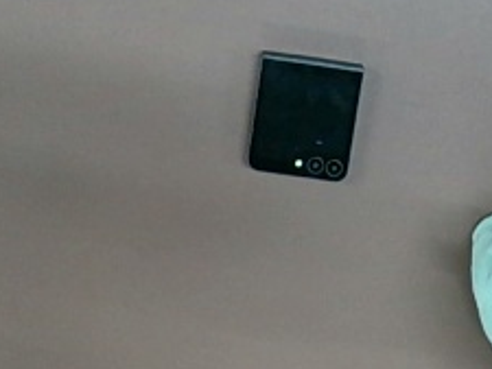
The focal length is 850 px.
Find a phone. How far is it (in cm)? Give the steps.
Position in the image: (307, 94)
Edge pixels: (296, 176), (313, 57)
Size in pixels = √((313 − 296)² + (176 − 57)²) = 120 px
True size ≈ 8.5 cm
Depth = focal length × true size / size in pixels = 850 × 8.5 / 120 = 60.2 cm
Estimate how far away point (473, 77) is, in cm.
59.6
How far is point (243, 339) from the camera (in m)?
0.631
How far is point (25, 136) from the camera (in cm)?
60.7
